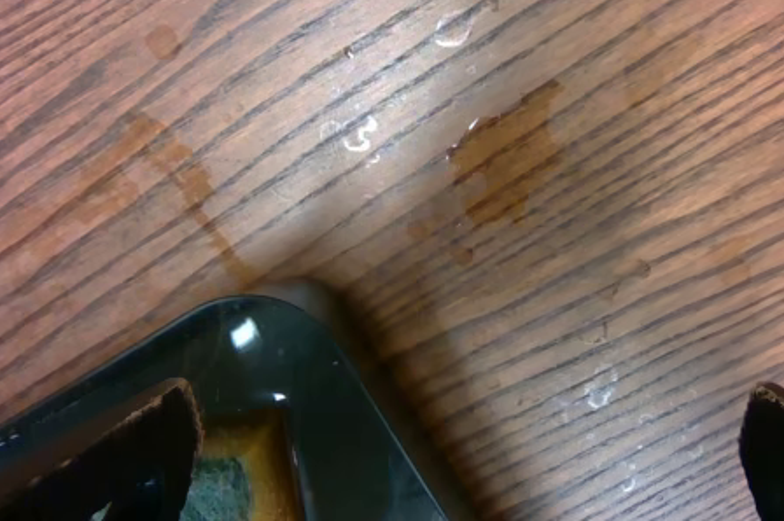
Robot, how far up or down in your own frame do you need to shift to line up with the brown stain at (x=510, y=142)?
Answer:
1.7 cm up
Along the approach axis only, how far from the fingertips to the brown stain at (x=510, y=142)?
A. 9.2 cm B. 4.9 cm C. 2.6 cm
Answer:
A
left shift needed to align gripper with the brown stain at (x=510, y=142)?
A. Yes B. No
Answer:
B
